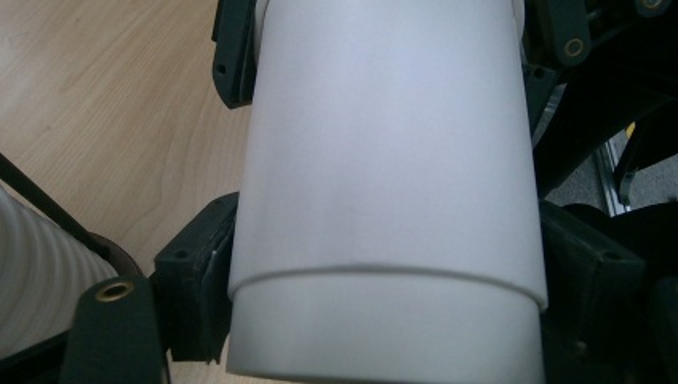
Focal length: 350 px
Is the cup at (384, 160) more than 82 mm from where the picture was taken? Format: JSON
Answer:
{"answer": false}
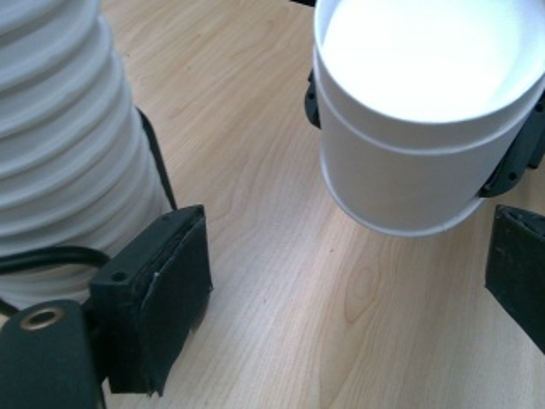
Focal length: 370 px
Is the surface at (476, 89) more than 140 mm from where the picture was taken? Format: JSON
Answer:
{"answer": false}
